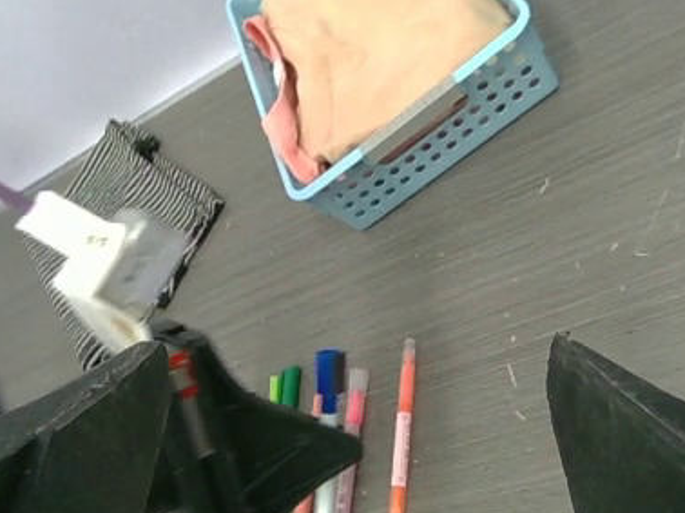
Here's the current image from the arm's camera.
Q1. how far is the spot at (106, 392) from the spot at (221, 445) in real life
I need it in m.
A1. 0.22 m

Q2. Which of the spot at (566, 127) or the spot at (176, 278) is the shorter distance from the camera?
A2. The spot at (566, 127)

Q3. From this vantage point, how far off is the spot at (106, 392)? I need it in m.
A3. 0.12 m

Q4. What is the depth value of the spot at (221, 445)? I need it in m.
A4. 0.32 m

